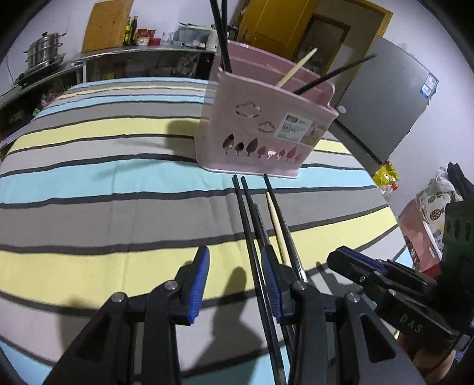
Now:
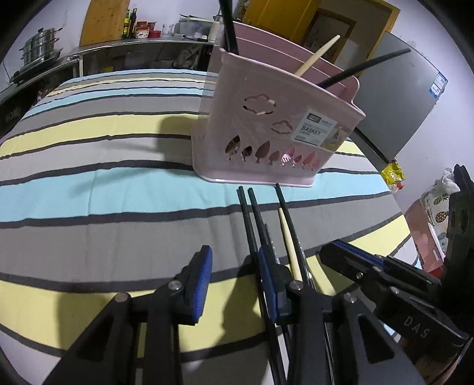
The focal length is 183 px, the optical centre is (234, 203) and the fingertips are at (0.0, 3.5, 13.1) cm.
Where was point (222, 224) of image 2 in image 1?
[220, 201]
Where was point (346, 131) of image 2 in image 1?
[321, 128]
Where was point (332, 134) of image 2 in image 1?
[309, 131]
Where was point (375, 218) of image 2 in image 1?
[358, 207]
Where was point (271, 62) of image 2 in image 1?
[257, 77]
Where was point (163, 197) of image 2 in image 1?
[174, 181]
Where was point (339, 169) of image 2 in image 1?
[323, 164]
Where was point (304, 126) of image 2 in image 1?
[285, 126]
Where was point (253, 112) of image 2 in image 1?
[243, 116]
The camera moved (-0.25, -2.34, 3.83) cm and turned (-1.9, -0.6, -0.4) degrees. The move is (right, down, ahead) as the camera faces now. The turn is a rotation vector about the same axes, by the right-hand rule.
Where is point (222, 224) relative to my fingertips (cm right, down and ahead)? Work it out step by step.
Same point in image 1: (220, 201)
Lens distortion: small
With the camera's turn undone = (220, 201) rotated by (1.9, 0.6, 0.4) degrees = (222, 195)
Shift in y = 195 - 224 = -29 px
Pixels from centre = 195 - 203 = -8 px
Depth = (focal length × move down - pixels from centre × move ahead) / shift = (183 × (-2.34) - (-8) × 3.83) / (-29) = (-428.22 - (-30.64)) / (-29) = -397.58 / (-29) = 13.7 cm
Right of the camera = (x - centre x) × depth / focal length = (222 - 234) × 13.7 / 183 = -0.9 cm
Down from the camera = (y - centre y) × depth / focal length = (224 - 203) × 13.7 / 183 = 1.6 cm
From the fingertips = (right, down, depth) - fingertips = (-0.9, 1.6, 13.7) - (0.0, 3.5, 13.1) = (-0.9, -1.9, 0.6) cm
Would the fingertips close on that exact spot? maybe
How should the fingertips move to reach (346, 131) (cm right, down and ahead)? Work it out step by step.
Same point in image 1: (321, 128)
Lens distortion: too large to triangulate
Depth by eye ≈ 14.2 cm
Right of the camera ≈ 10.8 cm
Down from the camera ≈ -7.0 cm
From the fingertips = (right, down, depth) - fingertips = (10.8, -7.0, 14.2) - (0.0, 3.5, 13.1) = (10.8, -10.5, 1.1) cm
Would the fingertips close on that exact spot? no
